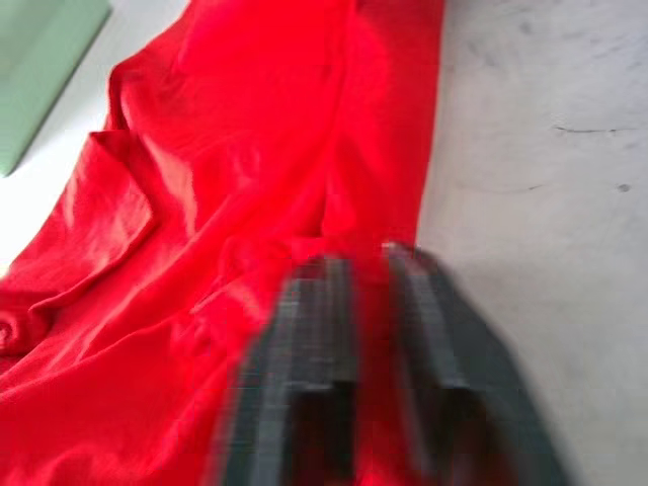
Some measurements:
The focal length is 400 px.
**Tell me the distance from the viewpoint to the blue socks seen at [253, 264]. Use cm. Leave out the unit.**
Blue socks not visible

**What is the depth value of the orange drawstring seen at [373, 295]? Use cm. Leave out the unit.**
No orange drawstring in this image

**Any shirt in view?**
Yes

